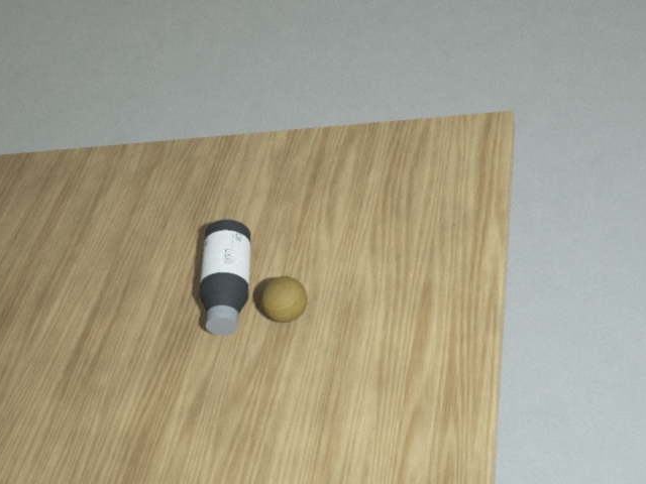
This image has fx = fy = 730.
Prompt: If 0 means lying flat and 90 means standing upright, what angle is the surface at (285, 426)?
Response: Roughly 0 deg.

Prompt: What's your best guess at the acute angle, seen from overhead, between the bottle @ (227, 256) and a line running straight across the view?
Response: Roughly 88 deg.

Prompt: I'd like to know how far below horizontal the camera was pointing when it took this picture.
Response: Roughly 48 deg.

